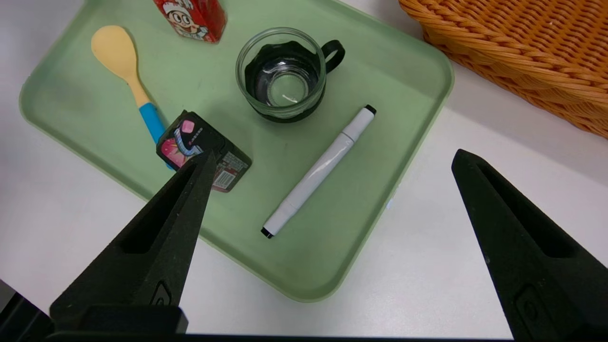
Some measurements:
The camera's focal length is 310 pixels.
Quick sanity check: the marker near (x=323, y=166) more than 360mm out from the camera? (Y/N) N
The surface at (x=16, y=321) and the surface at (x=92, y=207): which is further from the camera? Answer in a sentence. Comparing the surface at (x=92, y=207) and the surface at (x=16, y=321), the more distant object is the surface at (x=16, y=321).
How much farther from the viewer is the surface at (x=460, y=80) than the surface at (x=105, y=286) (mm)? Answer in a sentence. Along the viewing axis, the surface at (x=460, y=80) lies beyond the surface at (x=105, y=286) by 239mm.
Who's closer to the camera, the surface at (x=483, y=181) or the surface at (x=90, y=90)? Answer in a sentence. Looking at the surface at (x=483, y=181) and the surface at (x=90, y=90), what sits nearer the lens is the surface at (x=483, y=181).
What's the z-distance of the surface at (x=294, y=49) from the camera (mm)? Answer in a sentence. Relative to the camera, the surface at (x=294, y=49) sits at a depth of 282mm.
Estimate how far the marker near (x=323, y=166) lies from the surface at (x=105, y=286) in the physical scene. Use mm. Answer in a sentence. The distance separating the surface at (x=105, y=286) and the marker near (x=323, y=166) is roughly 226mm.
Estimate the true distance between the surface at (x=16, y=321) and the surface at (x=92, y=207). Use mm. Answer in a sentence. The 3D distance between the surface at (x=16, y=321) and the surface at (x=92, y=207) comes to 242mm.
